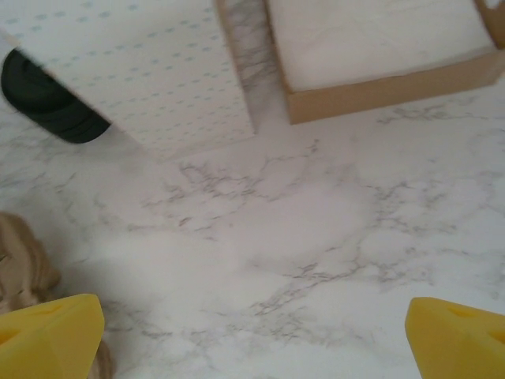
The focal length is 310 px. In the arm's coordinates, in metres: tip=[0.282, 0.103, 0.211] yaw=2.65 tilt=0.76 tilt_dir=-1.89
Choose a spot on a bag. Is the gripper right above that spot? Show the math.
Bag: at (134, 71)
Spot straight below the gripper: (291, 300)
Offset right in the picture ≈ -0.085 m
Offset up in the picture ≈ 0.140 m
Picture right, in the arm's axes = (cos(yaw), sin(yaw)) = (cos(2.65), sin(2.65)) = (-0.882, 0.472)
Picture up, in the arm's axes = (-sin(yaw), cos(yaw)) = (-0.472, -0.882)
Move = offset right · picture right + offset up · picture up = -0.085 · (-0.882, 0.472) + 0.140 · (-0.472, -0.882) = (0.009, -0.164) m
Goal = tip + move = (0.282, 0.103) + (0.009, -0.164) = (0.291, -0.061) m
Length of the move = √(0.009² + (-0.164)²) = 0.164 m
Lined up (within 0.02 m)? 0.164 ≥ 0.02, so no
